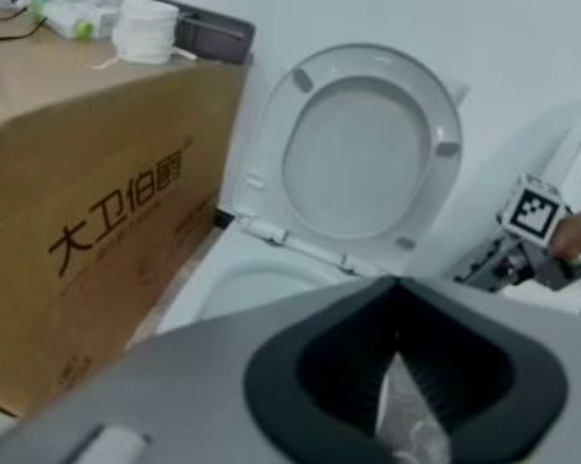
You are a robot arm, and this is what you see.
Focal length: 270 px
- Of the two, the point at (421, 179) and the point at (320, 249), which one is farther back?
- Between the point at (320, 249) and the point at (421, 179), the one that lies farther from the camera is the point at (320, 249).
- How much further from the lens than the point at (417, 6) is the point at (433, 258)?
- The point at (433, 258) is farther from the camera than the point at (417, 6) by 46.9 cm.
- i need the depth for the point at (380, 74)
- In camera coordinates, the point at (380, 74) has a depth of 35.2 cm.
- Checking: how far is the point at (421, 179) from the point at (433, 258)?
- Measured in 3D, the distance from the point at (421, 179) to the point at (433, 258) is 61.6 cm.
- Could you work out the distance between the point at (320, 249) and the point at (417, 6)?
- Measured in 3D, the distance from the point at (320, 249) to the point at (417, 6) is 64.6 cm.
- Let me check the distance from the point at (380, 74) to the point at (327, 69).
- From the point at (380, 74) to the point at (327, 69) it is 8.8 cm.
